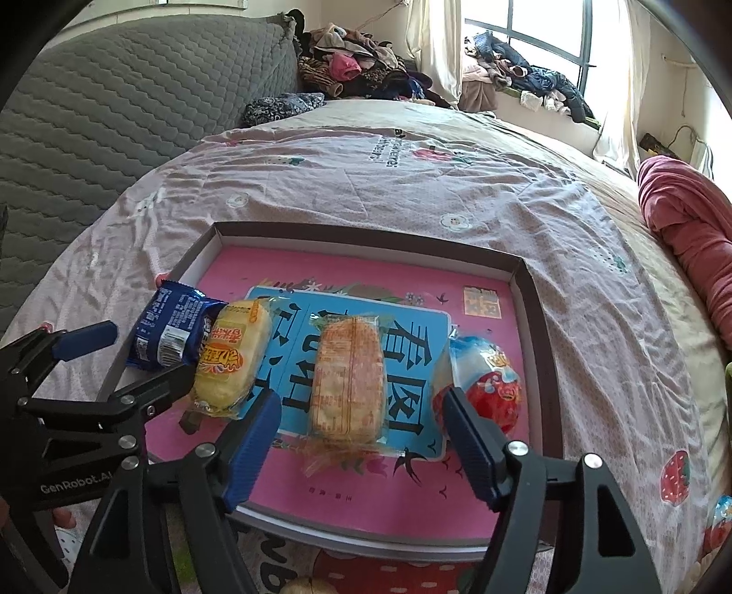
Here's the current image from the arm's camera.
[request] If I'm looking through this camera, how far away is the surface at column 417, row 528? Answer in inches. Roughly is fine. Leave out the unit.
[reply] 5
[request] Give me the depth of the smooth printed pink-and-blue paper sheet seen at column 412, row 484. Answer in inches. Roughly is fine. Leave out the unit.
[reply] 5
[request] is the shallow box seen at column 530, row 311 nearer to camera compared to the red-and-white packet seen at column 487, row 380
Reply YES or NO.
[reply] NO
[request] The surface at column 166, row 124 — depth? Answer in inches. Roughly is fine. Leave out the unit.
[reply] 19
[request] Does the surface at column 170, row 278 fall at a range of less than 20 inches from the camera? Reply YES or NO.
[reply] YES
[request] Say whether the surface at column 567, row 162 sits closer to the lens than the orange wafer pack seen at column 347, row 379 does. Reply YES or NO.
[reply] NO
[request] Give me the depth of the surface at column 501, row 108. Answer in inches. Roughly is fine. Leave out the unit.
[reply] 64
